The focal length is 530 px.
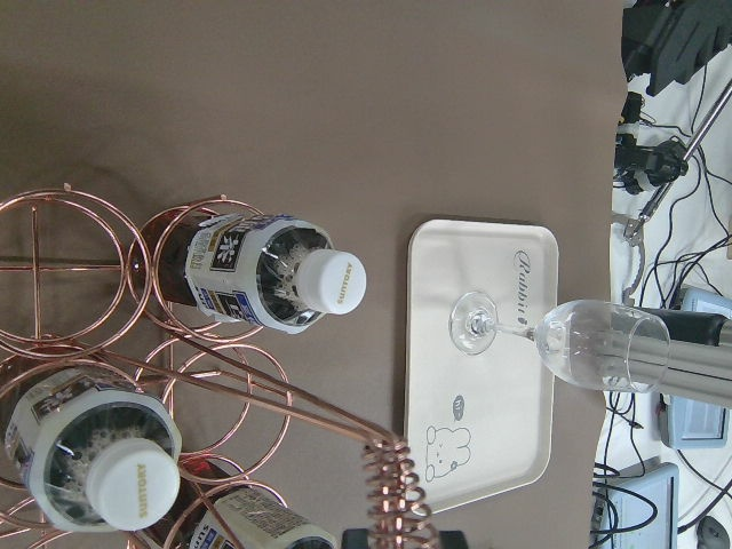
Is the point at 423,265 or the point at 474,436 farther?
the point at 474,436

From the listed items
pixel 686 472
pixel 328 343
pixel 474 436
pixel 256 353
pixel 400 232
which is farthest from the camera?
pixel 686 472

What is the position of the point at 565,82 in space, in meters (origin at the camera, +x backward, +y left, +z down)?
(-0.650, -0.243, -0.238)

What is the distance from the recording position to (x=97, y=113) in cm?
38.2

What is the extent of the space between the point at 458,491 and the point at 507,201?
1.078 ft

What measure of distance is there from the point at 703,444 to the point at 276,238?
1080 millimetres

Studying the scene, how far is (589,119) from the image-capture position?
0.678 m

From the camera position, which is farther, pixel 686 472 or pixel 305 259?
pixel 686 472

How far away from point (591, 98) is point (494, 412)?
1.354 ft

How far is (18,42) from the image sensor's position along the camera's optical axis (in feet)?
1.164

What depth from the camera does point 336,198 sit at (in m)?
0.490

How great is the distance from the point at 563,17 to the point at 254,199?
45.9 cm

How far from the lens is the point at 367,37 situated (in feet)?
1.636

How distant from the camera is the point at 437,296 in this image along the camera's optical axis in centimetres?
55.8

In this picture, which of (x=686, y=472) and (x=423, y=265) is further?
(x=686, y=472)

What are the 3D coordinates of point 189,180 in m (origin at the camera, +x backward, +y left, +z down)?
(-0.419, 0.139, -0.077)

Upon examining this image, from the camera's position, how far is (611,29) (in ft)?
2.272

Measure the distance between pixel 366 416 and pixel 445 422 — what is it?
0.338 ft

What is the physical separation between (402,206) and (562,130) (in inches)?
10.31

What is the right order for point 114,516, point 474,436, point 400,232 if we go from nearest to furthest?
point 114,516 → point 400,232 → point 474,436

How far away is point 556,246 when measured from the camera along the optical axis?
0.641 m

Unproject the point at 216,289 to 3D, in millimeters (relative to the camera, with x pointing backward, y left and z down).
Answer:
(-295, 83, 7)

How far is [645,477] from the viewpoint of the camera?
0.927 metres
